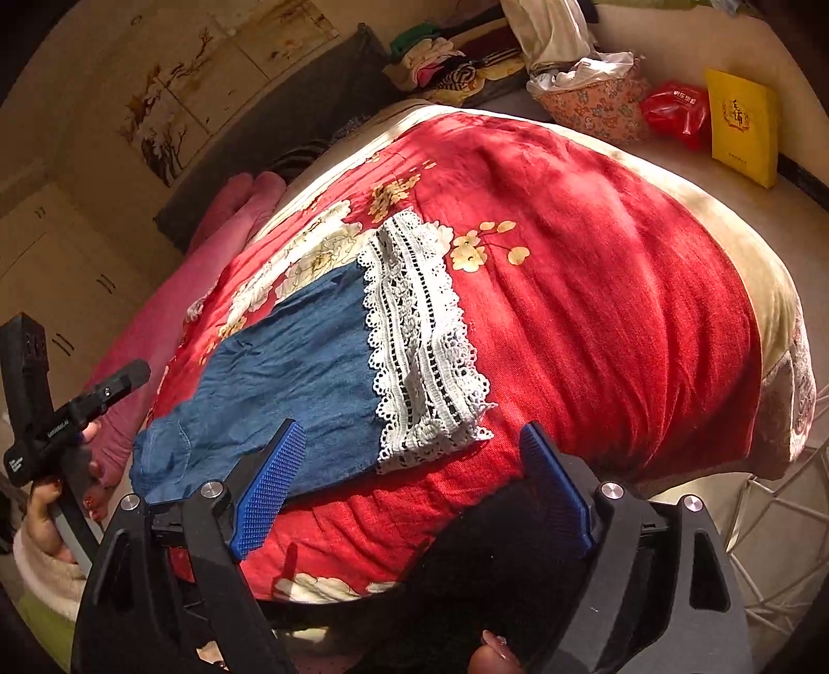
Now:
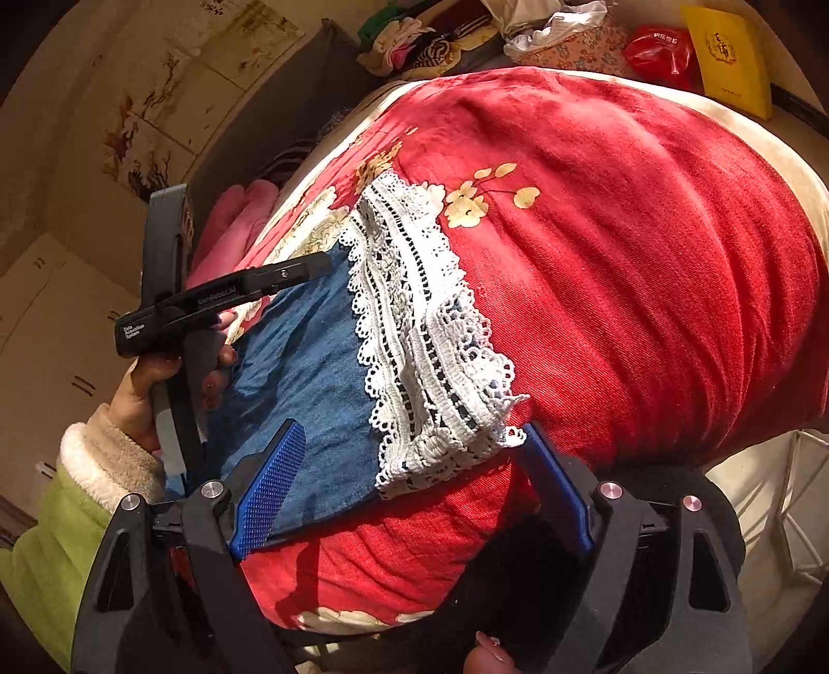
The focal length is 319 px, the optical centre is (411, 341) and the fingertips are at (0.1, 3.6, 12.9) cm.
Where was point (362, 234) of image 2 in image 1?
[379, 259]
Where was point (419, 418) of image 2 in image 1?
[418, 412]
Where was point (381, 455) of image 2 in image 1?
[382, 438]
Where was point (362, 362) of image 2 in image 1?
[373, 366]
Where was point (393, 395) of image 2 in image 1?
[396, 394]
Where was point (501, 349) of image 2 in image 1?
[482, 371]
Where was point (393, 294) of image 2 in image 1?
[403, 317]
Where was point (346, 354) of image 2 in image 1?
[357, 358]
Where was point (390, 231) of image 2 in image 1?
[406, 264]
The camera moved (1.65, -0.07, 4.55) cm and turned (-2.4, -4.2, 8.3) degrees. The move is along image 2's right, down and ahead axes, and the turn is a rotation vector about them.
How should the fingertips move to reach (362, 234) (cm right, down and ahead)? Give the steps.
Match in image 1: (379, 259)
Lens distortion: small
Corrected for the turn = (379, 259) rotated by (2.4, 4.2, -8.3) degrees = (390, 249)
Disparity in x = 390 − 362 = 28 px
Pixels from centre = 390 − 411 = -21 px
Depth = (focal length × move right − pixels from centre × move ahead) / disparity = (319 × 1.65 − (-21) × 4.55) / 28 = (526.35 − (-95.55)) / 28 = 621.9 / 28 = 22.2 cm
Right of the camera ≈ -3.5 cm
Down from the camera ≈ -7.8 cm
Offset = (right, down, depth) − fingertips = (-3.5, -7.8, 22.2) − (0.1, 3.6, 12.9) = (-3.6, -11.4, 9.3) cm
Would the fingertips close on that exact spot? no
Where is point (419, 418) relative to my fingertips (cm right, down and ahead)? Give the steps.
Match in image 1: (418, 412)
Lens distortion: small
Corrected for the turn = (418, 412) rotated by (2.4, 4.2, -8.3) degrees = (450, 395)
Disparity in x = 450 − 419 = 31 px
Pixels from centre = 450 − 411 = 39 px
Depth = (focal length × move right − pixels from centre × move ahead) / disparity = (319 × 1.65 − 39 × 4.55) / 31 = (526.35 − 177.45) / 31 = 348.9 / 31 = 11.3 cm
Right of the camera = (x − centre x) × depth / focal length = (419 − 411) × 11.3 / 319 = 0.3 cm
Down from the camera = (y − centre y) × depth / focal length = (418 − 341) × 11.3 / 319 = 2.7 cm
Offset = (right, down, depth) − fingertips = (0.3, 2.7, 11.3) − (0.1, 3.6, 12.9) = (0.2, -0.9, -1.6) cm
Would the fingertips close on that exact spot? maybe
